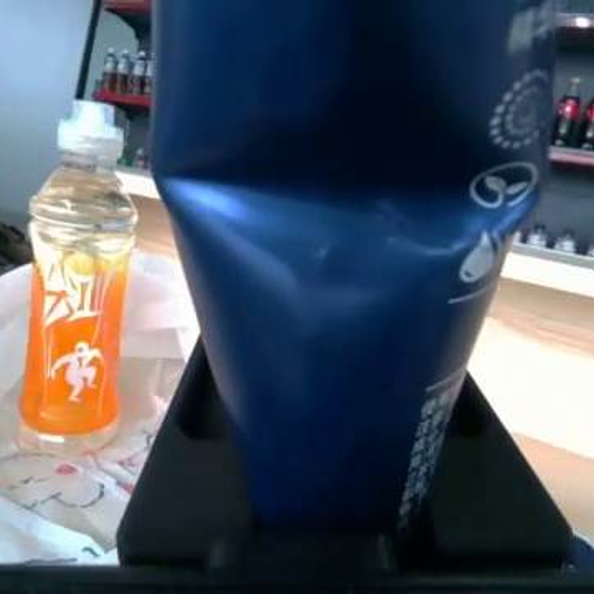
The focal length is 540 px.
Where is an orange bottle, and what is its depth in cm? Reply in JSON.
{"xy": [83, 213], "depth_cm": 33.6}
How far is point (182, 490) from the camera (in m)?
0.074
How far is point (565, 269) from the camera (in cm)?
37.9
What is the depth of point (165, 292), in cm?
43.3
